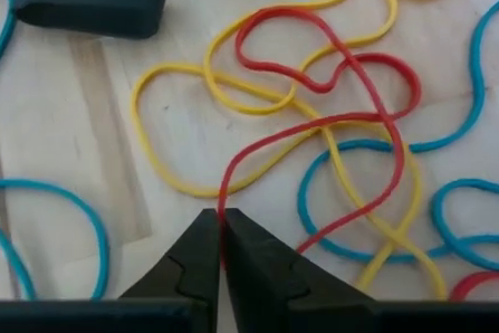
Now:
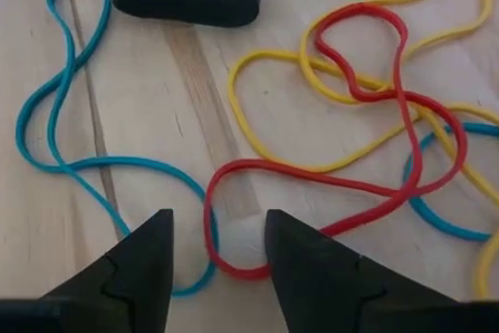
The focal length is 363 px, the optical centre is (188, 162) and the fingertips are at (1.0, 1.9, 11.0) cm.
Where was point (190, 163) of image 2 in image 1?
[85, 185]
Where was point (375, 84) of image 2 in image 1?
[278, 97]
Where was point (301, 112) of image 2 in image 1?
[201, 128]
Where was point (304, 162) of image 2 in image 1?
[203, 182]
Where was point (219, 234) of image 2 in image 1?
[110, 259]
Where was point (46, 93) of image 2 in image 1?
out of view
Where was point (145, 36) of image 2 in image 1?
[49, 48]
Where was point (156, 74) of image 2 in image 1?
[58, 89]
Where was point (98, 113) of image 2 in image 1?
out of view
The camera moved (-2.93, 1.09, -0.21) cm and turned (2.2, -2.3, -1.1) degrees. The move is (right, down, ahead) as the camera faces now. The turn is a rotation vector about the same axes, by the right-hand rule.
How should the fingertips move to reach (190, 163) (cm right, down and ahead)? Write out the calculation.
In image 1: (85, 185)
Lens distortion: small
Corrected for the turn = (85, 185) rotated by (-2.2, 2.3, 1.1) degrees = (100, 197)
Shift in x = 100 - 190 = -90 px
Pixels from centre = 100 - 188 = -88 px
Depth = (focal length * move right - pixels from centre * move ahead) / shift = (363 * (-2.93) - (-88) * (-0.21)) / (-90) = (-1063.59 - 18.48) / (-90) = -1082.07 / (-90) = 12.0 cm
Right of the camera = (x - centre x) * depth / focal length = (190 - 188) * 12.0 / 363 = 0.1 cm
Down from the camera = (y - centre y) * depth / focal length = (163 - 162) * 12.0 / 363 = 0.0 cm
Offset = (right, down, depth) - fingertips = (0.1, 0.0, 12.0) - (1.0, 1.9, 11.0) = (-0.9, -1.9, 1.0) cm
If I closed now, would that point be between the fingertips? no
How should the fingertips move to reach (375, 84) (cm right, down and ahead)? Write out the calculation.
In image 1: (278, 97)
Lens distortion: small
Corrected for the turn = (278, 97) rotated by (-2.2, 2.3, 1.1) degrees = (294, 113)
Shift in x = 294 - 375 = -81 px
Pixels from centre = 294 - 188 = 106 px
Depth = (focal length * move right - pixels from centre * move ahead) / shift = (363 * (-2.93) - 106 * (-0.21)) / (-81) = (-1063.59 - (-22.26)) / (-81) = -1041.33 / (-81) = 12.9 cm
Right of the camera = (x - centre x) * depth / focal length = (375 - 188) * 12.9 / 363 = 6.6 cm
Down from the camera = (y - centre y) * depth / focal length = (84 - 162) * 12.9 / 363 = -2.8 cm
Offset = (right, down, depth) - fingertips = (6.6, -2.8, 12.9) - (1.0, 1.9, 11.0) = (5.6, -4.7, 1.9) cm
If I closed now, would that point be between the fingertips? no
